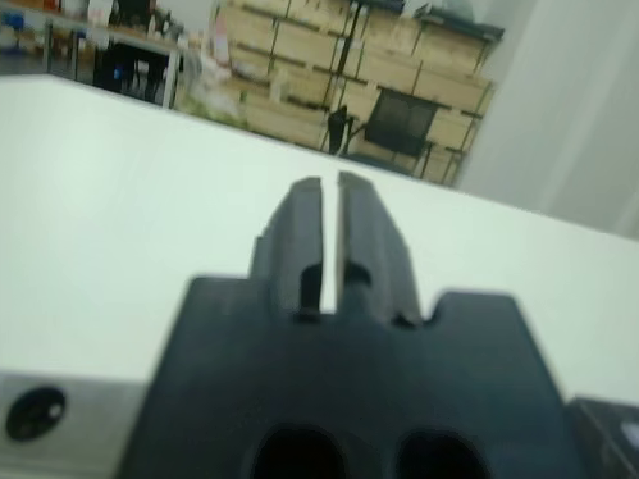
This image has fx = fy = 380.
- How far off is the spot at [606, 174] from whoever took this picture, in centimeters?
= 252.7
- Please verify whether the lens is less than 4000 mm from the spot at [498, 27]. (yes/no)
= yes
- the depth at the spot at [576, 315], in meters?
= 0.329
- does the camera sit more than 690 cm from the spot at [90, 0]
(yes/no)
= no
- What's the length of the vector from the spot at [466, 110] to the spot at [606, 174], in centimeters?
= 104.6
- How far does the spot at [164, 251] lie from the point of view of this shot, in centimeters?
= 25.1
